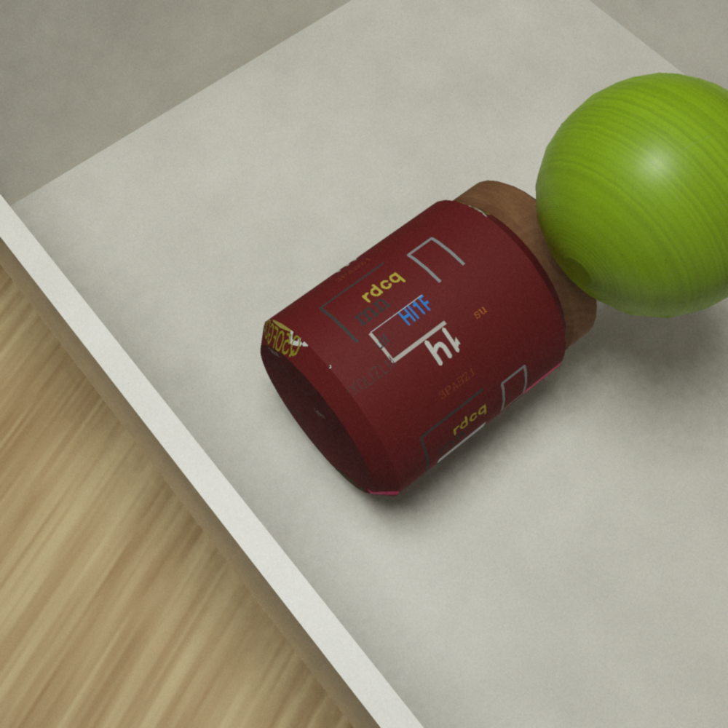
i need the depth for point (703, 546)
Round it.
33 centimeters
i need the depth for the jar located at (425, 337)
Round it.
29 centimeters
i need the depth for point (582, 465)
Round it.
35 centimeters
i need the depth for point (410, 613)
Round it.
32 centimeters
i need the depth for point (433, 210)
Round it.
32 centimeters
